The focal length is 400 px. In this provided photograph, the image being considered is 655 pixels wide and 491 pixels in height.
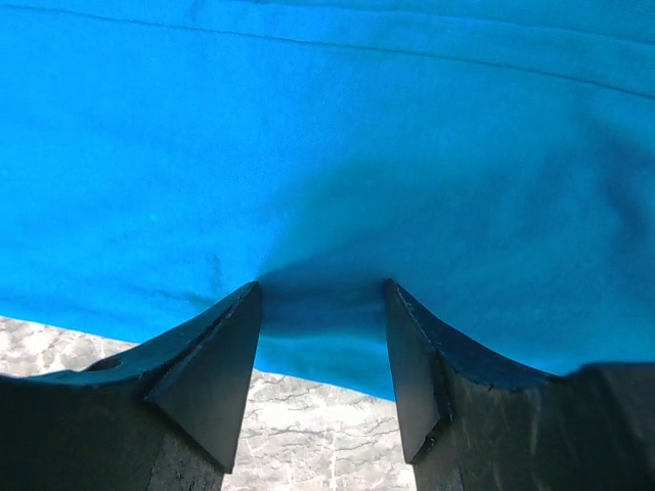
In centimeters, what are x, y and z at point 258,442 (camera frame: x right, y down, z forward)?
(-3.8, 9.7, 19.5)

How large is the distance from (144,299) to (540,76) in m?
0.164

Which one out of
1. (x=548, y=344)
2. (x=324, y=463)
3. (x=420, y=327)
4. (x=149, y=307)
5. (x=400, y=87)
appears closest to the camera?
(x=420, y=327)

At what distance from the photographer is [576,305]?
0.139 metres

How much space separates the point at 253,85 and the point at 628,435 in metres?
0.130

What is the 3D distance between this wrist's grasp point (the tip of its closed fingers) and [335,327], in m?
0.017

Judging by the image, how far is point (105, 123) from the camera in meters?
0.140

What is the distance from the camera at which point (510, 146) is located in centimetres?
12.6

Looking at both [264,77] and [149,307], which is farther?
[149,307]

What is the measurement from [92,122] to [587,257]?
0.581 feet

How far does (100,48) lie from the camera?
13.4cm

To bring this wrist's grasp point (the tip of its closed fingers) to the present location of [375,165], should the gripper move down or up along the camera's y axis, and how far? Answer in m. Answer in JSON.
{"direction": "up", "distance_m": 0.044}

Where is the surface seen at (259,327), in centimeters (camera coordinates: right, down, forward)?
(-2.8, 3.1, 14.5)

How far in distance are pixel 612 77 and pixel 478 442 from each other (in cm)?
11.2

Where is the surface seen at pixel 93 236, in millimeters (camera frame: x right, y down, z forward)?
(-96, -3, 158)

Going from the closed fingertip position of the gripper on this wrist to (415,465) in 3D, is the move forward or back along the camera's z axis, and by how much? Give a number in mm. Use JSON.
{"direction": "back", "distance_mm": 54}

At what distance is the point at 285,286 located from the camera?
0.153 metres

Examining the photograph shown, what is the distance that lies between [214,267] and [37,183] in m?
0.079

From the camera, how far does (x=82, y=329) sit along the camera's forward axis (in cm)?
18.5

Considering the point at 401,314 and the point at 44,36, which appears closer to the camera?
the point at 401,314

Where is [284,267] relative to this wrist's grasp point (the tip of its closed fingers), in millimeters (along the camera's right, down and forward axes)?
(-14, -9, 2)

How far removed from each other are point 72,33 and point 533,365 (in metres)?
0.200

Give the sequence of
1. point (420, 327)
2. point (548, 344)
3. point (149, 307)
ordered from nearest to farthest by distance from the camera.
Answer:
point (420, 327), point (548, 344), point (149, 307)

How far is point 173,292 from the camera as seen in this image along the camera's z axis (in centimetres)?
16.2

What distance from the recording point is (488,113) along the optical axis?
12.3 centimetres

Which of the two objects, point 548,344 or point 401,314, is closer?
point 401,314

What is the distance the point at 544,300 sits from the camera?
14.1 cm
